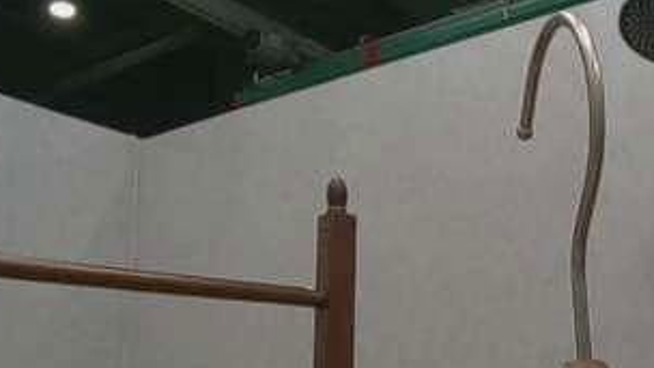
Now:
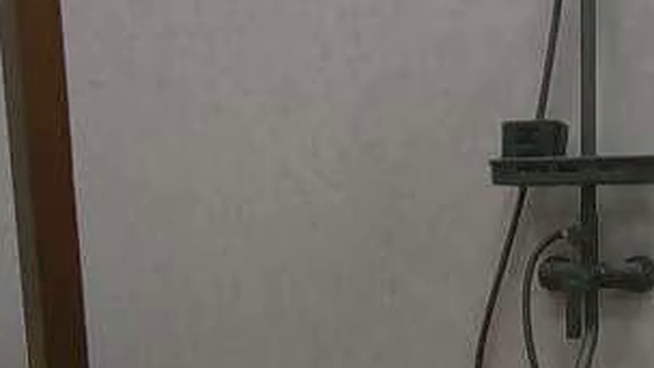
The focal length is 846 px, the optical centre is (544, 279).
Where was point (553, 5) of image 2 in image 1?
out of view
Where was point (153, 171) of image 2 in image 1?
out of view
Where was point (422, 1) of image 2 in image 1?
[610, 346]
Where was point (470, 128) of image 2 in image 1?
out of view
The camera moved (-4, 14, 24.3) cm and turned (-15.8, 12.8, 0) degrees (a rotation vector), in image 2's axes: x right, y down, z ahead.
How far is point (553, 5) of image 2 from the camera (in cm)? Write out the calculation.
Same point in image 1: out of view, so can't triangulate
Depth ≈ 137.6 cm
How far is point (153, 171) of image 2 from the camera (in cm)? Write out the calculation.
Same point in image 1: out of view, so can't triangulate
Depth ≈ 167.9 cm
